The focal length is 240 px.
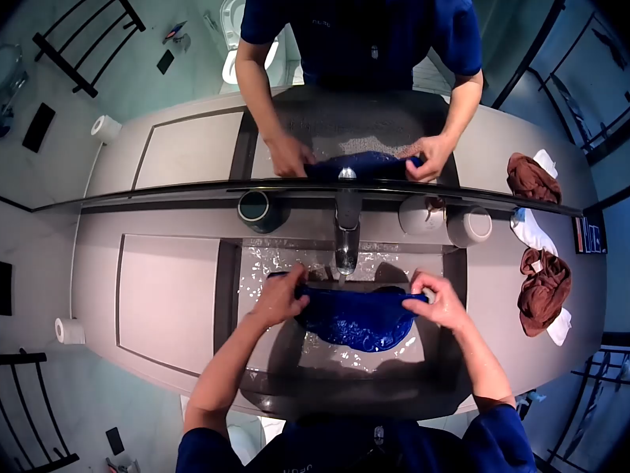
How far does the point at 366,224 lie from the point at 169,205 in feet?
1.773

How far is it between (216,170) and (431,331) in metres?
0.761

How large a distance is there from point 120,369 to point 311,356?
1.818 ft

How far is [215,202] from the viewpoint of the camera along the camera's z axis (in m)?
0.605

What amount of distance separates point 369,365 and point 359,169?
0.548 meters

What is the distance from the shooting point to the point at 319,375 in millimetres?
577

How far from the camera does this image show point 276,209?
1.669ft

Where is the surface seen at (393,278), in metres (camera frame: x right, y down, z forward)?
(0.213, 0.114, 0.627)

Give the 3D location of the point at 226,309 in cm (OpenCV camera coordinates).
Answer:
(-25.5, 21.1, 64.8)

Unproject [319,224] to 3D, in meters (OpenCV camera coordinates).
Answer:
(0.011, -0.027, 0.529)

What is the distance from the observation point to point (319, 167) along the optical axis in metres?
0.668

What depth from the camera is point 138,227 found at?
0.580 meters

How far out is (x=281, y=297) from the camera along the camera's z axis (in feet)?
1.349

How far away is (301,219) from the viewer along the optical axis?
53.5 cm

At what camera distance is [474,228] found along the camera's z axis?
41.2cm

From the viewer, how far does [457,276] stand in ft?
1.726

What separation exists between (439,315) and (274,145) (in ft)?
1.479

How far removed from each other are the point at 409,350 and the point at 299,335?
1.053ft
